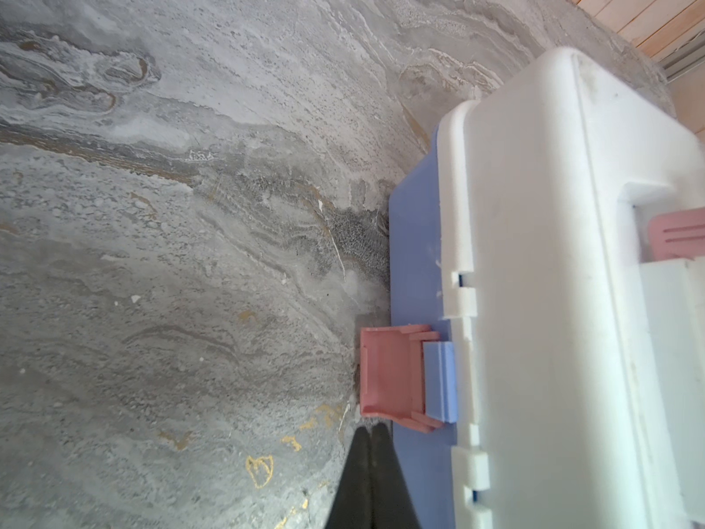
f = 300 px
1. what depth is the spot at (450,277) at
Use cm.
13.1 cm
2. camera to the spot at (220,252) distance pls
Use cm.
17.3 cm
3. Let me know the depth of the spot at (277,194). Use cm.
19.3 cm
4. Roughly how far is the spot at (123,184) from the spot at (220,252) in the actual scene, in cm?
5.6 cm
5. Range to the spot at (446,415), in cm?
12.3 cm
